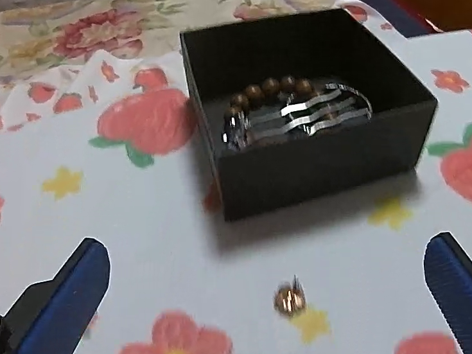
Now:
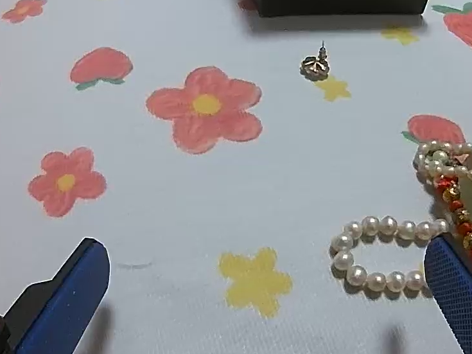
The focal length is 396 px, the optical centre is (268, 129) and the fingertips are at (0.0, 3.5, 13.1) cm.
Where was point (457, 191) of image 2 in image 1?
out of view
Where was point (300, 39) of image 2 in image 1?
[273, 252]
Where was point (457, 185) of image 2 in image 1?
out of view
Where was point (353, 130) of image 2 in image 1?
out of view
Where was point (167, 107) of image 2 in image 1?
out of view
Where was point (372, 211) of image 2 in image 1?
out of view
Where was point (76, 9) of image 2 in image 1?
[33, 217]
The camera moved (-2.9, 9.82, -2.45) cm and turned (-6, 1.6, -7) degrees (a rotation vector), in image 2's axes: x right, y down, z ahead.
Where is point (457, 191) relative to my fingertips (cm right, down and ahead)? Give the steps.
In image 1: out of view, so can't triangulate
Depth ≈ 15.2 cm
Right of the camera ≈ 8.0 cm
Down from the camera ≈ 2.6 cm
From the fingertips = (right, down, depth) − fingertips = (8.0, 2.6, 15.2) − (0.0, 3.5, 13.1) = (8.0, -0.9, 2.1) cm
Between the fingers? no
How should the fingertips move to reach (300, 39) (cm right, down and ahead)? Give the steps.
In image 1: (273, 252)
Lens distortion: small
With the camera's turn undone = (273, 252) rotated by (6, -1.6, 7) degrees = (250, 207)
Disparity in y = 207 − 39 = 168 px
Pixels from centre = 207 − 129 = 78 px
Depth = (focal length × move down − pixels from centre × move ahead) / disparity = (396 × 9.82 − 78 × (-2.45)) / 168 = (3888.72 − (-191.1)) / 168 = 4079.82 / 168 = 24.3 cm
Right of the camera = (x − centre x) × depth / focal length = (300 − 268) × 24.3 / 396 = 2.0 cm
Down from the camera = (y − centre y) × depth / focal length = (39 − 129) × 24.3 / 396 = -5.5 cm
From the fingertips = (right, down, depth) − fingertips = (2.0, -5.5, 24.3) − (0.0, 3.5, 13.1) = (2.0, -9.0, 11.2) cm
Between the fingers? no
